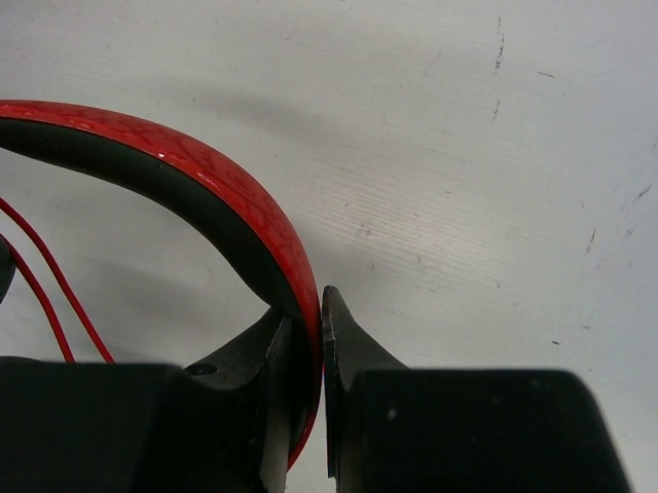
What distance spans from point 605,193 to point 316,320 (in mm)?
235

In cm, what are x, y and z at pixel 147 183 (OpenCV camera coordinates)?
(-4.5, -1.7, 9.9)

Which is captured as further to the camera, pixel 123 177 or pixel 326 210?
pixel 326 210

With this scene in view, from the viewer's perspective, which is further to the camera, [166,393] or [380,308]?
[380,308]

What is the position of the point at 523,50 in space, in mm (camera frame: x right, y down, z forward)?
(126, -130, 257)

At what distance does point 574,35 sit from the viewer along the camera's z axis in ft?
0.837

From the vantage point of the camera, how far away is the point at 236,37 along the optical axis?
0.268 m

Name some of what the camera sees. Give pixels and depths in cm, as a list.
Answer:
- red headband (242, 211): 10.1 cm

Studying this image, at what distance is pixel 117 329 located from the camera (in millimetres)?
276

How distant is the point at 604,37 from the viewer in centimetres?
25.4

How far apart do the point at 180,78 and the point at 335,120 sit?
0.110 m

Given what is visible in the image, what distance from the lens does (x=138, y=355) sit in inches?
10.82

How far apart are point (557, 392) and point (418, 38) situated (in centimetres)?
27.6

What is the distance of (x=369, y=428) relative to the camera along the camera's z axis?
3.5 cm

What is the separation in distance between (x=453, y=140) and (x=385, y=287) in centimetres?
10.5

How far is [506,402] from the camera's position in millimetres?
33

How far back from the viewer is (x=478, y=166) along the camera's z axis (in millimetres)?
260

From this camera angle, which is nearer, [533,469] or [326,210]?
[533,469]
